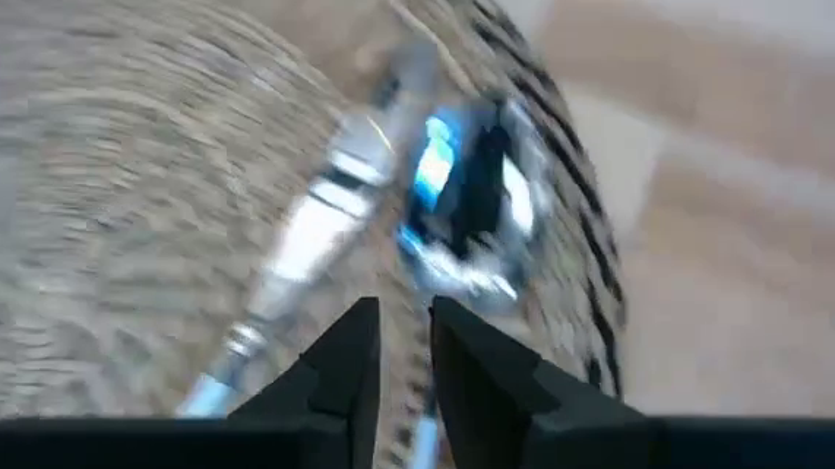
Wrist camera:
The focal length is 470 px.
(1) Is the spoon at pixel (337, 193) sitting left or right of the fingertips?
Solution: Left
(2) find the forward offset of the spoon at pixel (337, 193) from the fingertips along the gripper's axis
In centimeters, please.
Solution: Approx. 6.7 centimeters
